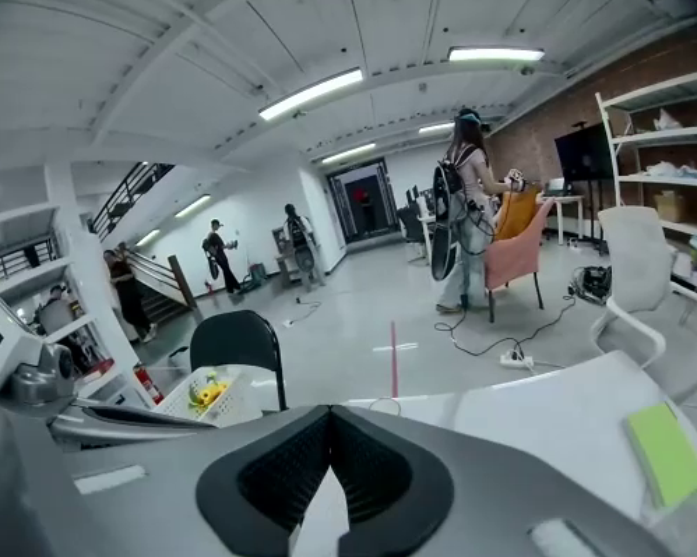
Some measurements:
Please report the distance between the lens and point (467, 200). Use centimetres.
It's about 139.3 cm away.
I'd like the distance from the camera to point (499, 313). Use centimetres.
Roughly 155.4 cm.
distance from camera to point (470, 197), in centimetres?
Its depth is about 138.6 cm.
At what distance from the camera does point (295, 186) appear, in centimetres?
Its depth is about 418.2 cm.
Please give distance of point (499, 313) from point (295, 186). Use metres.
approx 4.142 m
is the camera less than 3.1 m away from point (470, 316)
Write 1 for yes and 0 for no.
1
